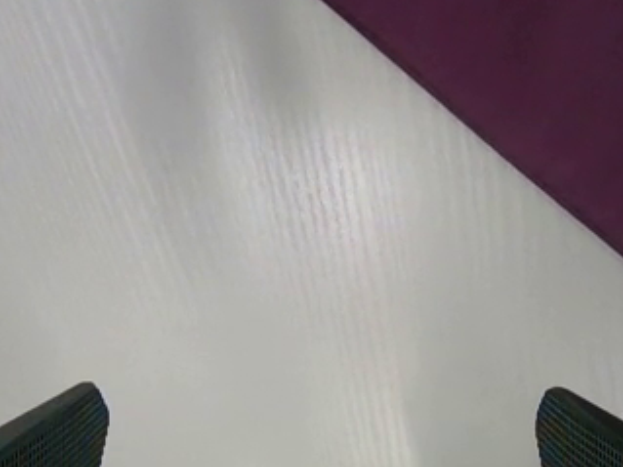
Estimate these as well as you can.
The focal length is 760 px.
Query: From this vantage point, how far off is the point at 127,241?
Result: 25.0 cm
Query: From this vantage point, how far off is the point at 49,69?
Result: 22.7 cm
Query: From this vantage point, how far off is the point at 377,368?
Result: 26.5 cm
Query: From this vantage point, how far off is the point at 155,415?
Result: 28.0 cm
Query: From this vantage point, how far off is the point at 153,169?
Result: 23.8 cm
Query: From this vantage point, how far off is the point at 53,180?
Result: 24.2 cm
